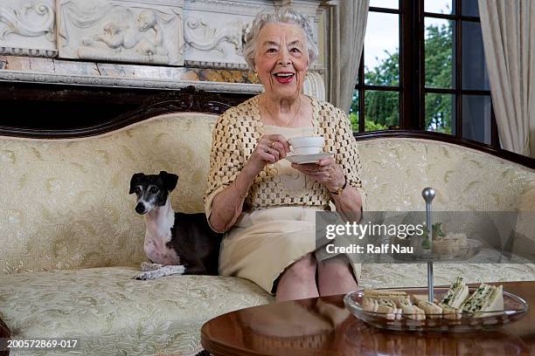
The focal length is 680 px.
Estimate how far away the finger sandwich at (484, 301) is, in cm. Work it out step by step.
Edges: (460, 307), (503, 307)
Physical size ≈ 7.0 cm
Apparent size = 503 − 460 = 43 px
Depth = focal length × physical size / apparent size = 680 × 7.0 / 43 = 110.7 cm
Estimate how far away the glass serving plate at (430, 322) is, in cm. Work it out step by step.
Edges: (347, 309), (527, 309)
Physical size ≈ 28.5 cm
Apparent size = 527 − 347 = 180 px
Depth = focal length × physical size / apparent size = 680 × 28.5 / 180 = 107.7 cm
